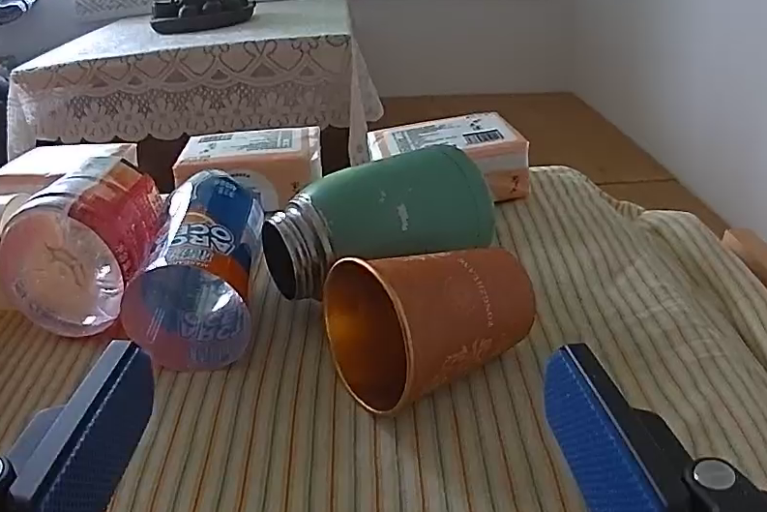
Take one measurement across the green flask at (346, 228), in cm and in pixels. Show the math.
True size: about 13.3 cm
Edge pixels: (265, 254), (486, 185)
Size in pixels = sqrt((486 - 265)^2 + (254 - 185)^2) = 232 px
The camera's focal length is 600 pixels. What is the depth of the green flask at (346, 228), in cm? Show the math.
Depth = focal length * true size / size in pixels = 600 * 13.3 / 232 = 34.4 cm
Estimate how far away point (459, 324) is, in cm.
24.8
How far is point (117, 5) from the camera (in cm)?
167.8
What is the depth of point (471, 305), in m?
0.26
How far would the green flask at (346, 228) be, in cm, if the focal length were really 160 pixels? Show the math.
Depth = focal length * true size / size in pixels = 160 * 13.3 / 232 = 9.2 cm
